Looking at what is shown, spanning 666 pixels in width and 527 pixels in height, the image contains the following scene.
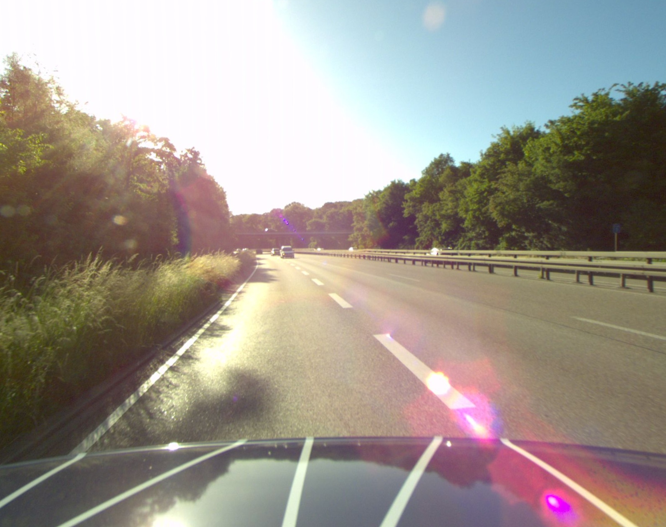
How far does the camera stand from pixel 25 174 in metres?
9.68

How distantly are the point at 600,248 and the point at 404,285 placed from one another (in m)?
27.4

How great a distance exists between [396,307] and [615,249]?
3084cm

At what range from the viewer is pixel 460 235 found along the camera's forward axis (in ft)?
185

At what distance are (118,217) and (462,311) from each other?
44.3 ft

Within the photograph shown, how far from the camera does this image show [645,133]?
30.6 meters

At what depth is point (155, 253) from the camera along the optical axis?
20771 mm

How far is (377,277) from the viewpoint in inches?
769

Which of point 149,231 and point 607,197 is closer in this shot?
point 149,231

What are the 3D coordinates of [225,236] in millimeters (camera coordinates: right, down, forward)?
(-16382, -4001, 56024)

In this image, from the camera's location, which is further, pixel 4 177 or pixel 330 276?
pixel 330 276

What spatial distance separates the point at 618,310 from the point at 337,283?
10472mm

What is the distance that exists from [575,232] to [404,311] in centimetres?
3087

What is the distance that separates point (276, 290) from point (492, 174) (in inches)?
1491

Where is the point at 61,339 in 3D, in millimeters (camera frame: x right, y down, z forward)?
(-2630, 735, 3534)

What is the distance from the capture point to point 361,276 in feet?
69.1

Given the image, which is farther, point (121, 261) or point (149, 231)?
point (149, 231)

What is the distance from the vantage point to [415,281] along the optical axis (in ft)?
54.7

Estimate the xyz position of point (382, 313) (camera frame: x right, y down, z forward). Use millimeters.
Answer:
(1194, 1225, 9616)

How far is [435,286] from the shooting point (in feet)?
49.1

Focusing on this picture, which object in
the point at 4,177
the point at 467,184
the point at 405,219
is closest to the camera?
the point at 4,177

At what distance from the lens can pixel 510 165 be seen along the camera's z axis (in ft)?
144

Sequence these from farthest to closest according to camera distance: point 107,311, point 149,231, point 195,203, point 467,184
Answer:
point 467,184 > point 195,203 > point 149,231 > point 107,311
